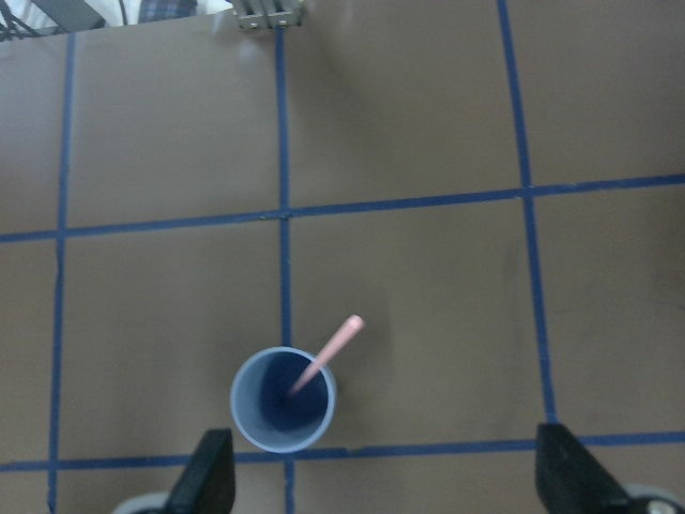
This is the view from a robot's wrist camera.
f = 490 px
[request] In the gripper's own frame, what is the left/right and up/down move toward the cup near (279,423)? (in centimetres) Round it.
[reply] Left: 7 cm; down: 12 cm
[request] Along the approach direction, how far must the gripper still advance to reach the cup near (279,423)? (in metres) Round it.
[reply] Approx. 0.28 m
